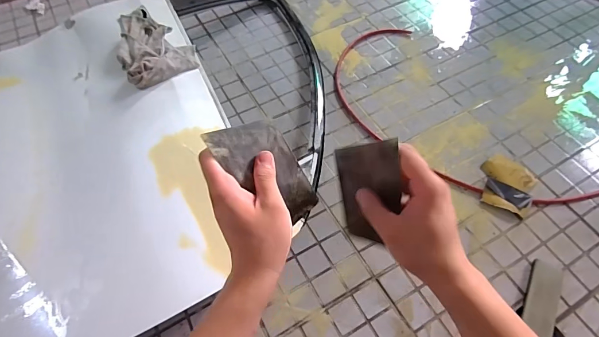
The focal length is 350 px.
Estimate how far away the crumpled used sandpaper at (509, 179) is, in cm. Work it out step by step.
Endpoints: (480, 166), (532, 188)
Actual size: about 17.5 cm
Apparent size = sqrt((532 - 480)^2 + (188 - 166)^2) = 56 px
Depth = focal length * actual size / apparent size = 350 * 17.5 / 56 = 109.4 cm
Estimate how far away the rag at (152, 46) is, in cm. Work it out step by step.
Endpoints: (140, 6), (169, 79)
Actual size: about 24.8 cm
Apparent size = sqrt((169 - 140)^2 + (79 - 6)^2) = 79 px
Depth = focal length * actual size / apparent size = 350 * 24.8 / 79 = 109.9 cm
